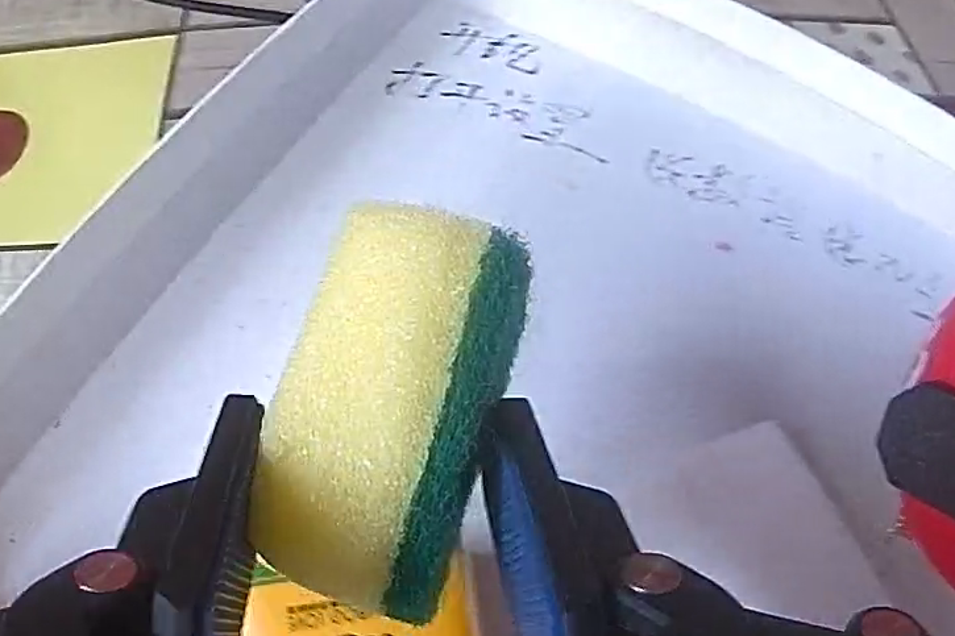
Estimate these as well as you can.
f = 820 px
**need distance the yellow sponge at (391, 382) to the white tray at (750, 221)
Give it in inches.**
Roughly 7.0 in

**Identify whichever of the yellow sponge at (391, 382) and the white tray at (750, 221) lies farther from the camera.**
The white tray

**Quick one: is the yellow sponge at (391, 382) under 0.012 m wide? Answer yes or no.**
No

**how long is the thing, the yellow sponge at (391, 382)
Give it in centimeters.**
Roughly 5.5 cm

